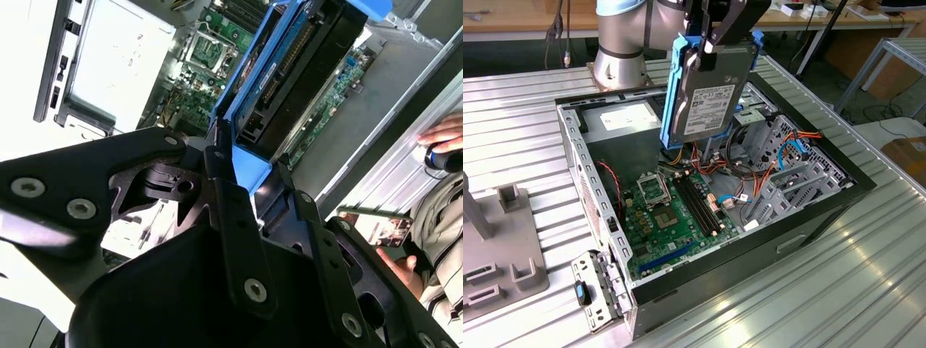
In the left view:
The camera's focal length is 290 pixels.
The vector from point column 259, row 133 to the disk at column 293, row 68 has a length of 0.035 meters.
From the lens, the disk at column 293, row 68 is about 0.133 meters away.
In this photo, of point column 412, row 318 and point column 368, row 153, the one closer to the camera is point column 412, row 318.
